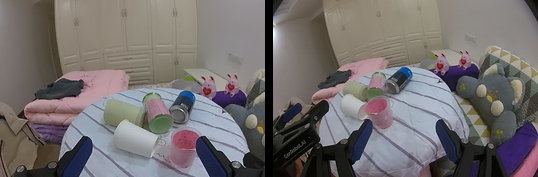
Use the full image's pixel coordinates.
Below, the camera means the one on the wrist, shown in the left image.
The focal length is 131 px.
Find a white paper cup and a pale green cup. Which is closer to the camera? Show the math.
White paper cup: pixel (134, 141), depth: about 25.4 cm
Pale green cup: pixel (123, 113), depth: about 33.9 cm
Comparison: 25.4 < 33.9
Closer to the camera: white paper cup
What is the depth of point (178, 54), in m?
1.992
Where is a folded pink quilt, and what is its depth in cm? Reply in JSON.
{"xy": [96, 91], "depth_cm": 102.7}
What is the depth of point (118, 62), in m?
1.963
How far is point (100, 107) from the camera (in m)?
0.481
